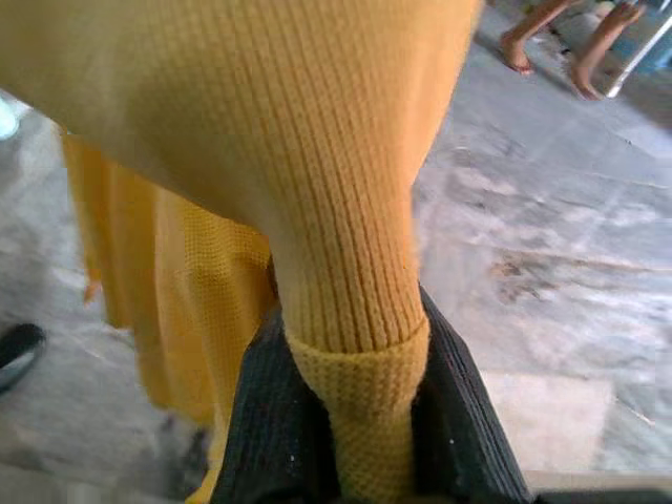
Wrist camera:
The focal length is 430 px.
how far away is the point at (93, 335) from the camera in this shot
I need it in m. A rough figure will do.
0.75 m

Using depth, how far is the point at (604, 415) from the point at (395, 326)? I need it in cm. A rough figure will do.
109 cm

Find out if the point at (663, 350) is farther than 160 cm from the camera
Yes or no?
No

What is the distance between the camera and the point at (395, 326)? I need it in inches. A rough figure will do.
2 in

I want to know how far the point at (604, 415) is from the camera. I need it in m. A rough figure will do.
0.91 m

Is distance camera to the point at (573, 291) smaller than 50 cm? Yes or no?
No

